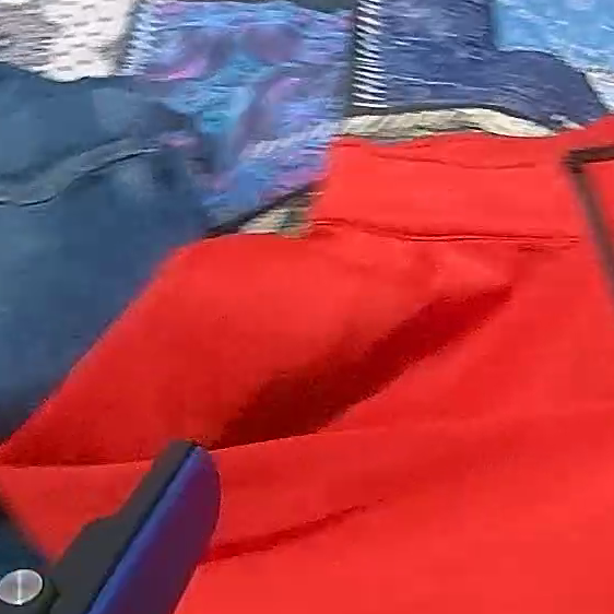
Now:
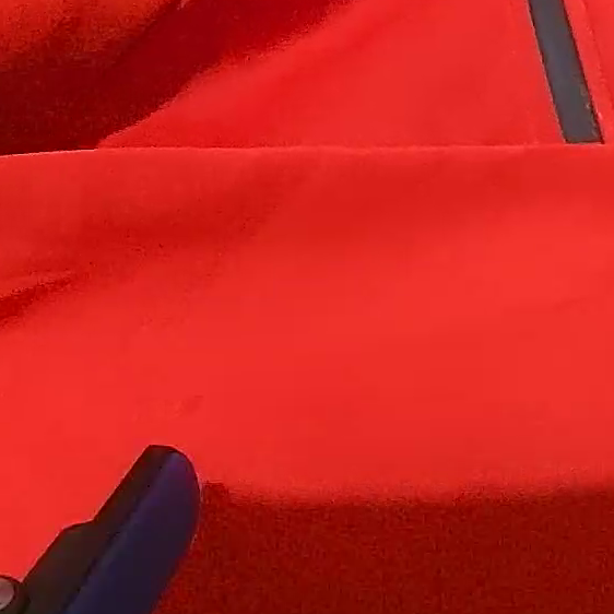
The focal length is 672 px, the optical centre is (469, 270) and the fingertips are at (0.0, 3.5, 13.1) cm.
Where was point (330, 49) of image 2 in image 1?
[490, 346]
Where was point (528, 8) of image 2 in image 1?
out of view
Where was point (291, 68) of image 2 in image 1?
[465, 361]
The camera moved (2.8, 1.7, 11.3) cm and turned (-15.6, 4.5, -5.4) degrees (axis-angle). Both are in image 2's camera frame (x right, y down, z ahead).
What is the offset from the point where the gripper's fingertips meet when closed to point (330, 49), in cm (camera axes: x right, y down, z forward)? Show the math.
Same point in image 1: (490, 346)
Lens distortion: too large to triangulate
Depth ≈ 18.3 cm
Right of the camera ≈ -4.0 cm
Down from the camera ≈ -6.4 cm
From the fingertips = (right, down, depth) − fingertips = (-4.0, -6.4, 18.3) − (0.0, 3.5, 13.1) = (-4.0, -9.9, 5.2) cm
If I closed now, would that point be between the fingertips? no
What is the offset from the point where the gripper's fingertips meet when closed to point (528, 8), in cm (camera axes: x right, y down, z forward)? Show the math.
Same point in image 1: out of view, so can't triangulate
Depth ≈ 18.9 cm
Right of the camera ≈ 1.7 cm
Down from the camera ≈ -7.8 cm
From the fingertips = (right, down, depth) − fingertips = (1.7, -7.8, 18.9) − (0.0, 3.5, 13.1) = (1.7, -11.3, 5.8) cm
If I closed now, would that point be between the fingertips? no
